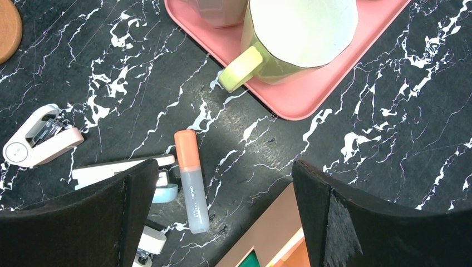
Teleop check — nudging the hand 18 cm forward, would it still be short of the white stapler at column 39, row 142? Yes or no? no
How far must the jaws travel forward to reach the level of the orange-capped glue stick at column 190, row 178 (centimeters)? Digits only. 5.5
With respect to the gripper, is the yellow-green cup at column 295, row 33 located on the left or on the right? right
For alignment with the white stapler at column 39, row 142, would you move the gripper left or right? left
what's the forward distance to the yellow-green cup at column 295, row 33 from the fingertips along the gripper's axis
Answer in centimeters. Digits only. 8.6
